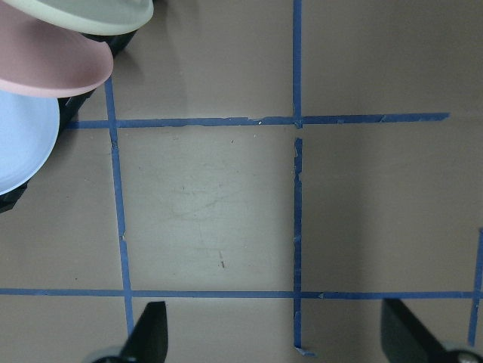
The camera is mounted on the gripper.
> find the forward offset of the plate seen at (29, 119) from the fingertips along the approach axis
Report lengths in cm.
approximately 28.6 cm
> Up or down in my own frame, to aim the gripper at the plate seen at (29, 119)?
up
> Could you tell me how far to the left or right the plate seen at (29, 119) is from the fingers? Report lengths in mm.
left: 282 mm
